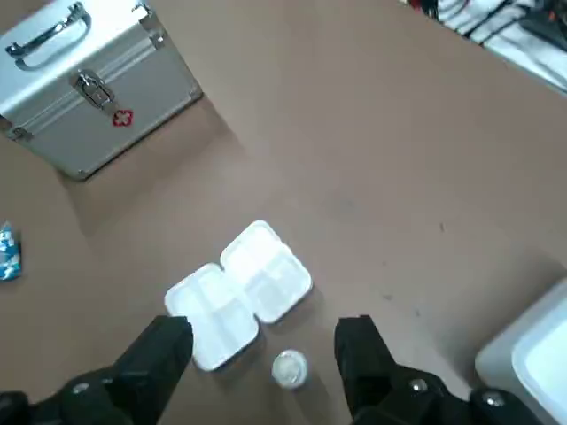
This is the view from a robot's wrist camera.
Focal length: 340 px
Question: Find which of the medicine box and the medicine bottle lies farther from the camera.
Answer: The medicine box.

Question: the medicine bottle, width
Answer: 3.4 cm.

